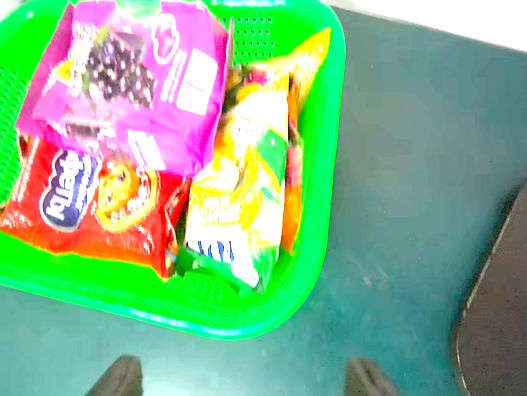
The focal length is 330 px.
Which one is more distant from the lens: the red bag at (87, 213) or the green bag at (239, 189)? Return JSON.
{"result": "red bag"}
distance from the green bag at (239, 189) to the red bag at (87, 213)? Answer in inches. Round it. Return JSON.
{"result_in": 6}
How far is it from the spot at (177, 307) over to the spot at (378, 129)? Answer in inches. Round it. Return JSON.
{"result_in": 10}
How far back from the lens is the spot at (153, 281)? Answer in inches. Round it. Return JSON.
{"result_in": 11}
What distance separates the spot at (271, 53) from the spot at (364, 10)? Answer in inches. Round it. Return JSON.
{"result_in": 6}
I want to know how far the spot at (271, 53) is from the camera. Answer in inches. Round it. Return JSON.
{"result_in": 13}
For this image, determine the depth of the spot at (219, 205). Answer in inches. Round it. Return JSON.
{"result_in": 10}
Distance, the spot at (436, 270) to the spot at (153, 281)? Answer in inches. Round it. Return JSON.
{"result_in": 10}
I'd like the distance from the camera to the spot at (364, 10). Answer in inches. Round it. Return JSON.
{"result_in": 16}
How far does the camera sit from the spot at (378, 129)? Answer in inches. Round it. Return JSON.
{"result_in": 14}
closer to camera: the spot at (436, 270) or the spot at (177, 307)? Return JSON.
{"result": "spot at (177, 307)"}
